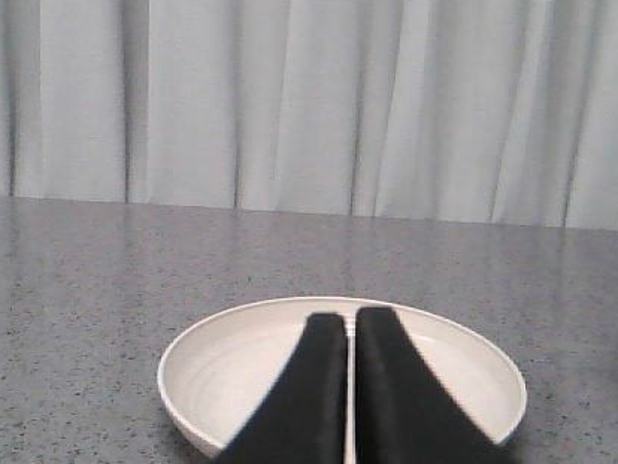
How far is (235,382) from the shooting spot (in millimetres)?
427

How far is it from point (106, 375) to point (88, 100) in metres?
0.427

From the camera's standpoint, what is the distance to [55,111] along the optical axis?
2.619 feet

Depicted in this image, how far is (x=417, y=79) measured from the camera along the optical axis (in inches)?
30.35

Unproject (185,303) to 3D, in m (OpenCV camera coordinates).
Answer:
(-0.091, 0.052, 0.558)

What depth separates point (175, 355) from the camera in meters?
0.424

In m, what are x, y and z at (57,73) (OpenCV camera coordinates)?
(-0.264, -0.167, 0.786)

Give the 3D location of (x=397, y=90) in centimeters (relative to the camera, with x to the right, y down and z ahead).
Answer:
(9.5, -15.2, 78.2)

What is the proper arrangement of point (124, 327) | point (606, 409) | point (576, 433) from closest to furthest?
point (576, 433)
point (606, 409)
point (124, 327)

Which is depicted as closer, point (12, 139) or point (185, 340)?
point (185, 340)

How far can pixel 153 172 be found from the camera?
0.816 m

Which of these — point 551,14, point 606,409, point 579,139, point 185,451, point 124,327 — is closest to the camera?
point 185,451

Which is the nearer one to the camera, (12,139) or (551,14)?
(551,14)

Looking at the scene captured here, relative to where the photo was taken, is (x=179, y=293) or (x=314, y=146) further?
(x=314, y=146)

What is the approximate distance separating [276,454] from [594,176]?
79.8 cm

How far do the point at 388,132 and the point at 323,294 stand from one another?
10.82 inches

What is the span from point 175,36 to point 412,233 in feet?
1.058

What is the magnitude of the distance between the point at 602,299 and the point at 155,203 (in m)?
0.473

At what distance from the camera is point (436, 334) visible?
47.6 centimetres

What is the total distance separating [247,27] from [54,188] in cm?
27.4

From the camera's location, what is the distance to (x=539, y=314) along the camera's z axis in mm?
566

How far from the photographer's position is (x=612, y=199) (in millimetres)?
811

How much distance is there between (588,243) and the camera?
762 millimetres
